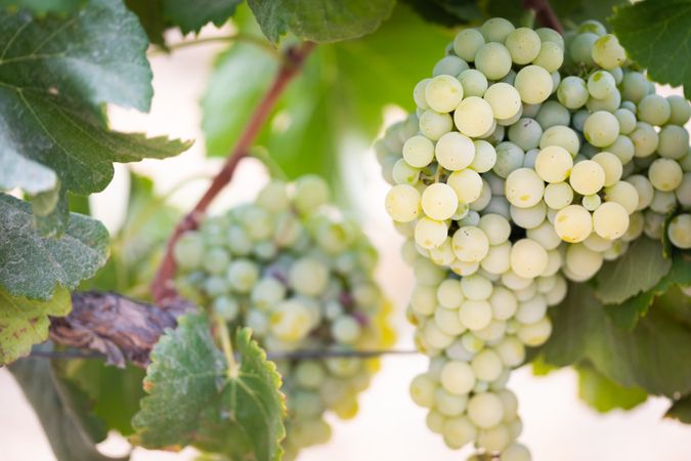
[request] Is the vine stem at pixel (227, 169) nearer the camera than the pale yellow grape at pixel (443, 93) is?
[reply] No
[request] Find the depth of pixel (476, 364). In centimetres, please.
[reply] About 43.5 cm.
[request] Could you estimate how far pixel (351, 68) is from the camera? In centimetres, please.
[reply] I'd estimate 65.2 cm.
[request] What distance is there between the pale yellow grape at pixel (443, 93) and the vine stem at pixel (227, 169)? In centimetres, please.
[reply] ~17.5 cm
[request] How far away from the viewer does pixel (86, 339) sit? In centimetres, please.
[reply] Close to 44.4 cm.
